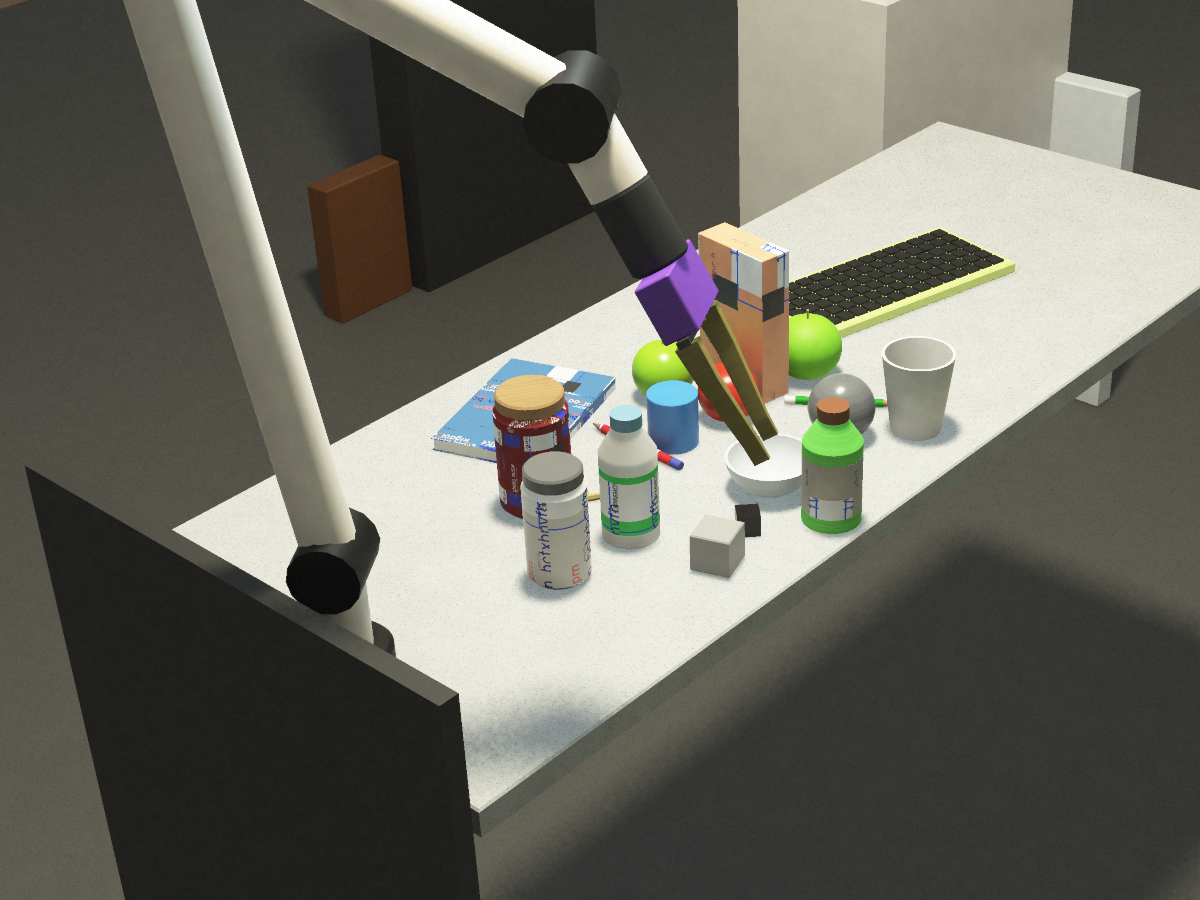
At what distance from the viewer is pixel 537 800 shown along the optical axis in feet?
9.511

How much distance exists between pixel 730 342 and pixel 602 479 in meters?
0.324

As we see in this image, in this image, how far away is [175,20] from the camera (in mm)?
1393

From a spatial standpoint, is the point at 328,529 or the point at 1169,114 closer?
the point at 328,529

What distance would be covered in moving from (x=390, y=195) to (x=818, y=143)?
124.0 centimetres

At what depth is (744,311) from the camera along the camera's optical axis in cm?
204.2

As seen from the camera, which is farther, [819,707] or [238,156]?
[819,707]

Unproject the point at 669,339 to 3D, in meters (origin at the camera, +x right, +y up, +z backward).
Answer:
(0.052, 0.082, -1.458)

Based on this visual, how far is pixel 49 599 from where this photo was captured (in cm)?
340.4

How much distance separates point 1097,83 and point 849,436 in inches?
76.30

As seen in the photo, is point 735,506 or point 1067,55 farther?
point 1067,55

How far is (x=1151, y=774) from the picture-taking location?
2.886 m

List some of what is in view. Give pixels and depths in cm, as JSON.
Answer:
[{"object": "bottle", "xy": [832, 470], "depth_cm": 182.5}, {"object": "jar", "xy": [556, 520], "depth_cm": 175.8}]

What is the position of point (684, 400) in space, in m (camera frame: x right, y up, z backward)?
(0.085, 0.050, -1.976)

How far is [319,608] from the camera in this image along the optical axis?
5.346 ft

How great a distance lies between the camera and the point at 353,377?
4041 millimetres

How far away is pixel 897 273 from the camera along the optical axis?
2291 mm

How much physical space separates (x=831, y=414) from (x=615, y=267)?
8.695 feet
